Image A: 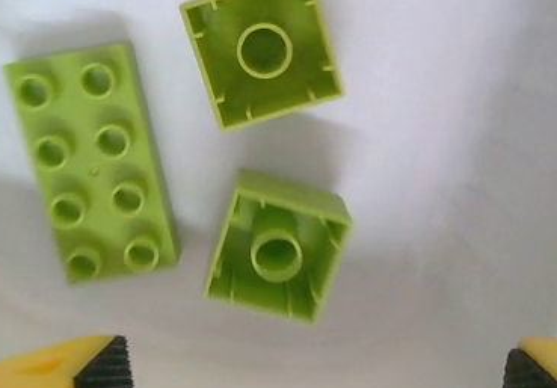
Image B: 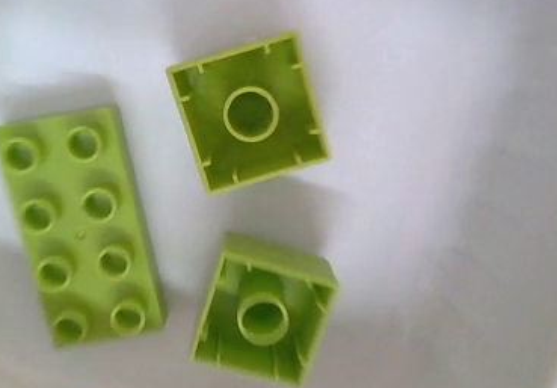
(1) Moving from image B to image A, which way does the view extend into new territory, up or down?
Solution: down
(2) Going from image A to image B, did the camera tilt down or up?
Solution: up
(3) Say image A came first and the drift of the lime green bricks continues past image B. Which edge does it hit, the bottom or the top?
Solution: the bottom
